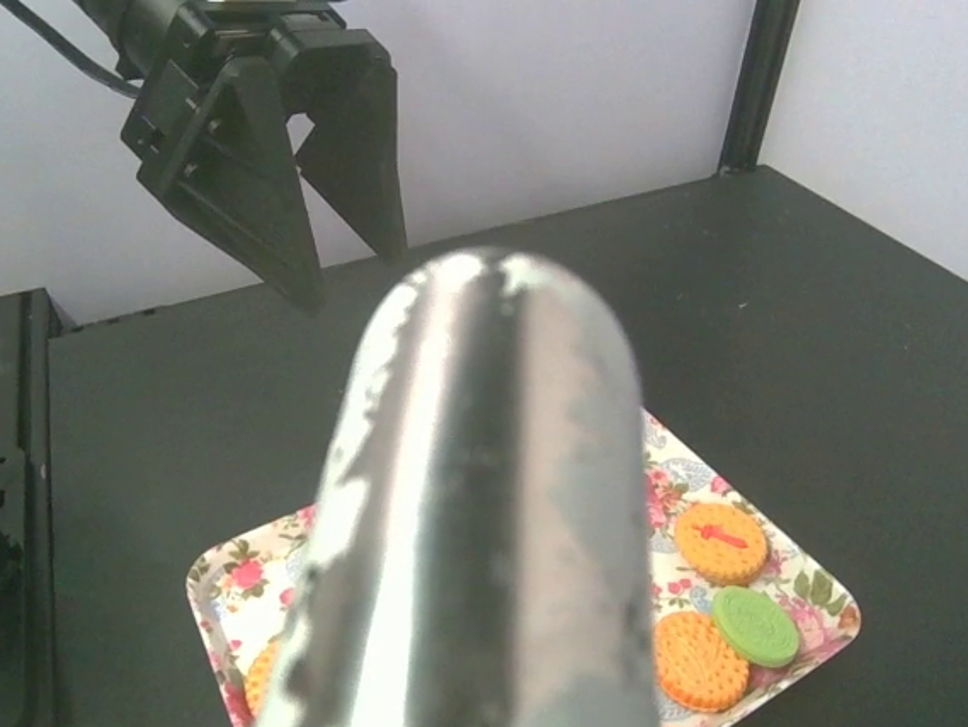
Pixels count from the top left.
To bring the round golden cookie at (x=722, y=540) to the middle of the view, should the viewport pan right or left? Answer: right
Of the two sideways gaps around the flower-patterned tray at (x=245, y=569), is the gap to the left border the larger one? Answer: no
Does dragging the round golden cookie rightward take it away from the middle of the image? Answer: yes
